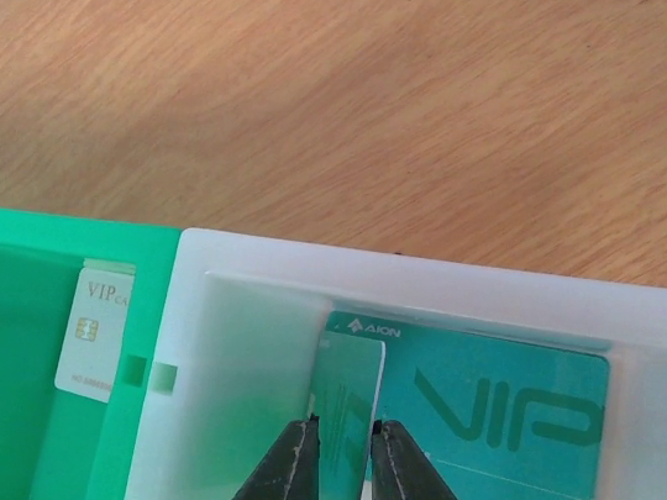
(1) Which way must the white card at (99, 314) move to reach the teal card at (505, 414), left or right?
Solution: right
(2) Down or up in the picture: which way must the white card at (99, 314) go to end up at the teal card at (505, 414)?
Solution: down
